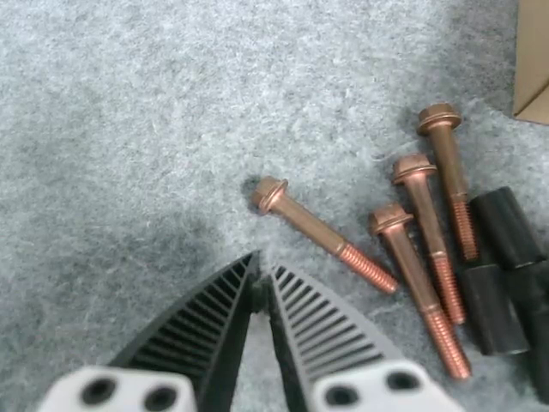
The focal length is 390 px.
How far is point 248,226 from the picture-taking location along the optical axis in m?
0.177

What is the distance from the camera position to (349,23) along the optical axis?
21.7 centimetres

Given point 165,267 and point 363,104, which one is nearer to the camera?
point 165,267

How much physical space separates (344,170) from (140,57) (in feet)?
0.420

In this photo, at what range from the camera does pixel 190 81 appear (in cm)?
20.6

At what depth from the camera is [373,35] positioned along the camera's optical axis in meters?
0.214

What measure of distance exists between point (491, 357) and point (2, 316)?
0.672 feet

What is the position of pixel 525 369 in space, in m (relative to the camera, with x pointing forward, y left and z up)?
(0.153, -0.099, -0.065)

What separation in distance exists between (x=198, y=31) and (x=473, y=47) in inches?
5.91

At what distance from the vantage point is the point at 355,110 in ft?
0.647

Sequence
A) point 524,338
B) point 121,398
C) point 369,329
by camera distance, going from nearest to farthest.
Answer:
point 121,398 < point 369,329 < point 524,338

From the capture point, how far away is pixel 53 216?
7.17 inches

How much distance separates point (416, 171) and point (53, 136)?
0.178 m

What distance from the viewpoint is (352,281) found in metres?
0.167

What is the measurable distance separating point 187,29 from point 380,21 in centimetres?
10.8

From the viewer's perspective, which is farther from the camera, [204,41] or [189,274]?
[204,41]

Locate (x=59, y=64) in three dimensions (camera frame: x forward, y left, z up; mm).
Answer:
(214, 119, 77)

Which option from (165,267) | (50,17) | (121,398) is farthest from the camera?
(50,17)

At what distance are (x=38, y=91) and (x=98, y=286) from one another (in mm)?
115

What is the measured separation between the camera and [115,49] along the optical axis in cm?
21.6

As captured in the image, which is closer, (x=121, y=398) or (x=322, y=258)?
(x=121, y=398)

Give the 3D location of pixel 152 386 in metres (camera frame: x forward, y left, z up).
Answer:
(0.073, 0.023, -0.034)

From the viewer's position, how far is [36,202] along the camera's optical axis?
18.5 cm
